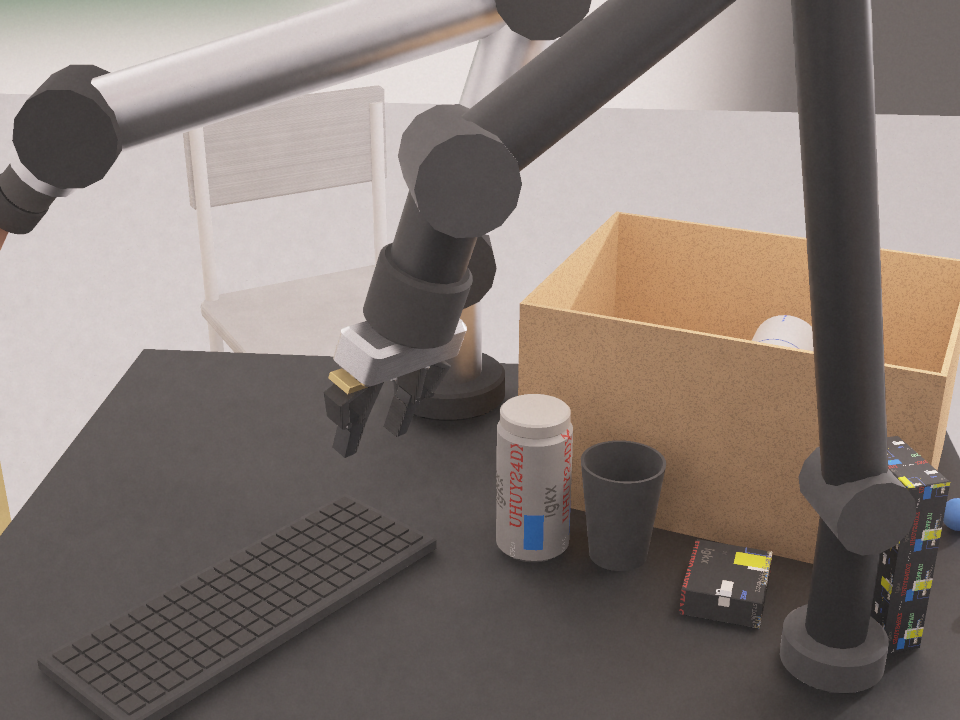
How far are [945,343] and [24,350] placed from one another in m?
2.713

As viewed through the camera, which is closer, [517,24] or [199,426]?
[517,24]

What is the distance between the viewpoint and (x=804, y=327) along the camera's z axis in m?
1.383

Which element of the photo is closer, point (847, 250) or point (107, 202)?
point (847, 250)

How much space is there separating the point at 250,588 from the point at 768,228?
3.460m

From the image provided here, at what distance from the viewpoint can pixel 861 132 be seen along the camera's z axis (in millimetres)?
873

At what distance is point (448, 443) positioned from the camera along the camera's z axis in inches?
57.35

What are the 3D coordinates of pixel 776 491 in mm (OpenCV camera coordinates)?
(283, 126, 1228)

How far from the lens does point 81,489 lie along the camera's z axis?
4.484ft

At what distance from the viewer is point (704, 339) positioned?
1.195 meters

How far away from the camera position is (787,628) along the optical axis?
1098mm

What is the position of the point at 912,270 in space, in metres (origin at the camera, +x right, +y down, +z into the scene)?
(0.467, -0.097, 1.389)

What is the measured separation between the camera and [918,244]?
13.853 ft

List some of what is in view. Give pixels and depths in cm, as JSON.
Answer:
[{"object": "cup", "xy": [620, 502], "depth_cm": 118.8}, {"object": "box", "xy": [726, 583], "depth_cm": 116.6}]

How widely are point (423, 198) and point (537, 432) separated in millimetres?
440

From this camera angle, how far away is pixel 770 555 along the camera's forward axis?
1.207 m

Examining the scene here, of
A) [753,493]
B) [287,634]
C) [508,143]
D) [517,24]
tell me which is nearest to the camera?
[508,143]

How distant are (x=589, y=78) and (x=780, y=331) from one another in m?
0.643
